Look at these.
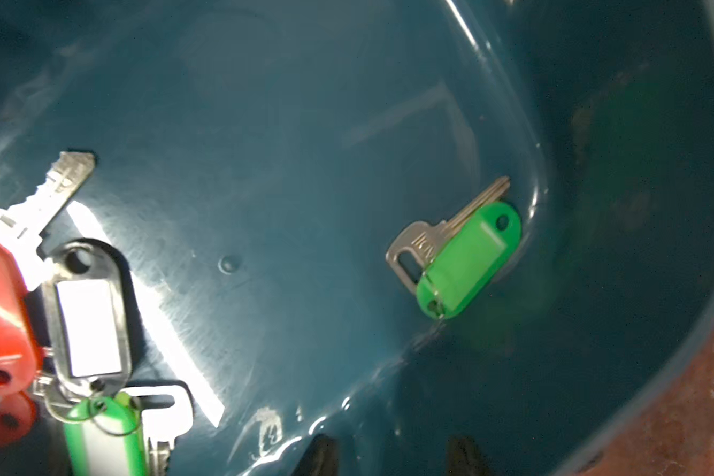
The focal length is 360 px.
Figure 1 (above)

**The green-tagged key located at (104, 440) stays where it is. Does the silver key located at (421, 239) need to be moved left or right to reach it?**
left

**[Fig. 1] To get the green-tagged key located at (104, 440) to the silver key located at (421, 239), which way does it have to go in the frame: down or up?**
up

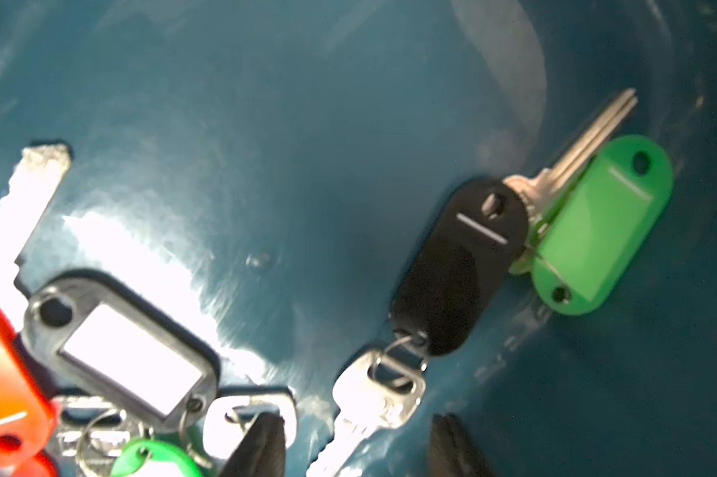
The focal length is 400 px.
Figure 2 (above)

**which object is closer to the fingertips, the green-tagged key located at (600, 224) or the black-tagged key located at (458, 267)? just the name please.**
the black-tagged key

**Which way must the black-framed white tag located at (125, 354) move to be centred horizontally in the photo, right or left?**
right

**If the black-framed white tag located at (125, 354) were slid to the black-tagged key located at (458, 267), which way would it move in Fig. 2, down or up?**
up

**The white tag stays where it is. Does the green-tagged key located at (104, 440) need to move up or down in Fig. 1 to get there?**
up

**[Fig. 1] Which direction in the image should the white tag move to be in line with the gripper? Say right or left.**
right

